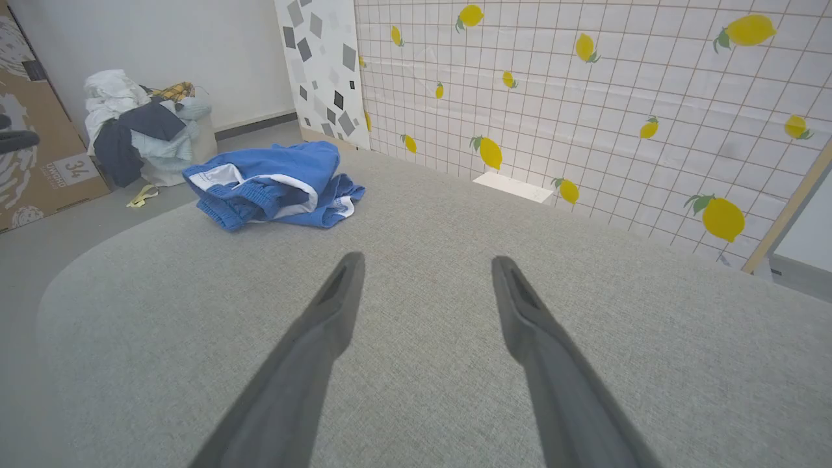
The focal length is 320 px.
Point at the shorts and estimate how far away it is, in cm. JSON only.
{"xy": [273, 184], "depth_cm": 35.9}
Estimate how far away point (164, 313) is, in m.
0.29
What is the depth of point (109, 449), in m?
0.21
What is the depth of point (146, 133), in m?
1.15
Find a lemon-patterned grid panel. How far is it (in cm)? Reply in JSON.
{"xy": [585, 97], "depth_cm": 75.4}
